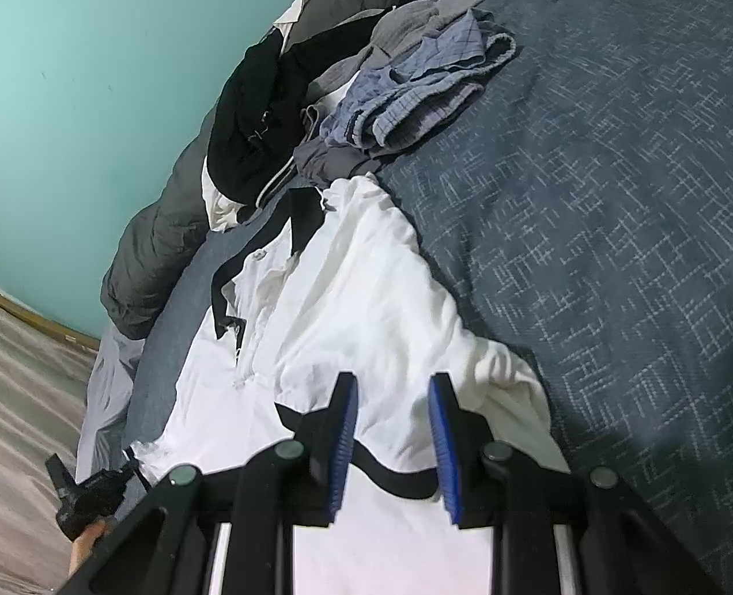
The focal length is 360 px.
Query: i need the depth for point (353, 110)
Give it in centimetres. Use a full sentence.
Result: Along the camera's viewing axis, point (353, 110) is 31.2 cm out.
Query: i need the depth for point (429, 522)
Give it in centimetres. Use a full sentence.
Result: Along the camera's viewing axis, point (429, 522) is 13.9 cm out.
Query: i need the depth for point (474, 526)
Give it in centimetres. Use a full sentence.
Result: Along the camera's viewing axis, point (474, 526) is 6.7 cm out.
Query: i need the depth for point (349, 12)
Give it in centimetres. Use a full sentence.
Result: Along the camera's viewing axis, point (349, 12) is 55.7 cm out.
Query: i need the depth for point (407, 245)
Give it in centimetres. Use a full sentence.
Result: Along the camera's viewing axis, point (407, 245) is 22.3 cm out.
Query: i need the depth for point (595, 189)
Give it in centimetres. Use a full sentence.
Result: Along the camera's viewing axis, point (595, 189) is 14.6 cm out.
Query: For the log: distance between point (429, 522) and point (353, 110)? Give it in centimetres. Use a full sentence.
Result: The segment joining point (429, 522) and point (353, 110) has a length of 33.6 cm.
